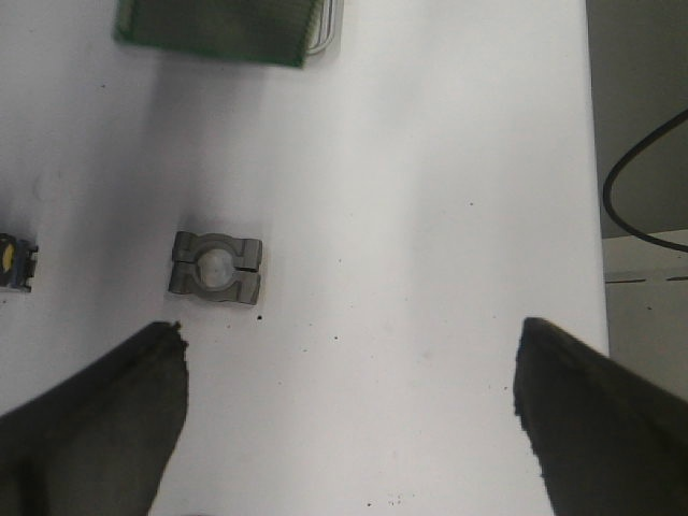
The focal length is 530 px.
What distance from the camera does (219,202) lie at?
0.34 m

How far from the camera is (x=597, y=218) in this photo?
341mm

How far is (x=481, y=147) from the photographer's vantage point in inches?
13.83

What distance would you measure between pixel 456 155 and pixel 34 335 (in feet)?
0.93

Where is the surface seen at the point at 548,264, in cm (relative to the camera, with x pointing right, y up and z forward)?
(12.8, -1.9, 33.2)

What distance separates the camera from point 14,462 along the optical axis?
0.198ft

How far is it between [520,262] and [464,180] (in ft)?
0.21

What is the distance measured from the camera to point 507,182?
34.6cm

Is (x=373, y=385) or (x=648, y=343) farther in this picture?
(x=648, y=343)

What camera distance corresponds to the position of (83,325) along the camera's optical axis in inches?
12.52

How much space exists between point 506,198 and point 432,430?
15.2 centimetres

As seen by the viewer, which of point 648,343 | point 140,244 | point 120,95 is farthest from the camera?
point 648,343

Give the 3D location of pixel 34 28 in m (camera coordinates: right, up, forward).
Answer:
(-0.215, 0.142, 0.368)

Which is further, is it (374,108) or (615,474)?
(374,108)

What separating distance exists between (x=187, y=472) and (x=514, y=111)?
0.30m

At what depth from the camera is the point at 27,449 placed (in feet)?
0.21

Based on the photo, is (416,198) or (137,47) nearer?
(416,198)

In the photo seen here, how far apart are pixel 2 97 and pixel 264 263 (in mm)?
211

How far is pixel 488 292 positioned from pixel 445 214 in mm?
56

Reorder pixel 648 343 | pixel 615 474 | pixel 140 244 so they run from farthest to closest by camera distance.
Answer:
pixel 648 343
pixel 140 244
pixel 615 474

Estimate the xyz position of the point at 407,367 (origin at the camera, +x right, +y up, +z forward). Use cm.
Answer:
(3.8, -8.0, 31.6)

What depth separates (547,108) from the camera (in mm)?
359

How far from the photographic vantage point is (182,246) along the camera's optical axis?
319 mm
